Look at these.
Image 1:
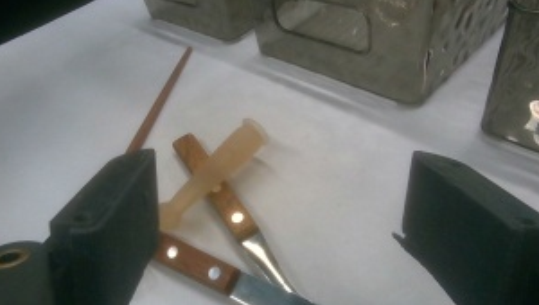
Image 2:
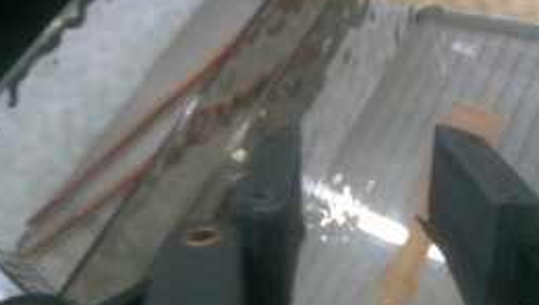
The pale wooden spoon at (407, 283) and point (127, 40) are 26 cm apart.
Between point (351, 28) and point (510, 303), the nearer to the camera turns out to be point (510, 303).
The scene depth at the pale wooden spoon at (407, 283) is 20 cm.
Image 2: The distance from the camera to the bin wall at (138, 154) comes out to 32 cm.
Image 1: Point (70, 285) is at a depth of 7 cm.
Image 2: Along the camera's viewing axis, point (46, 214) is 33 cm out.
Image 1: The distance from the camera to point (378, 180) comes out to 22 cm.
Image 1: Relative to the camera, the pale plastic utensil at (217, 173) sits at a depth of 22 cm.
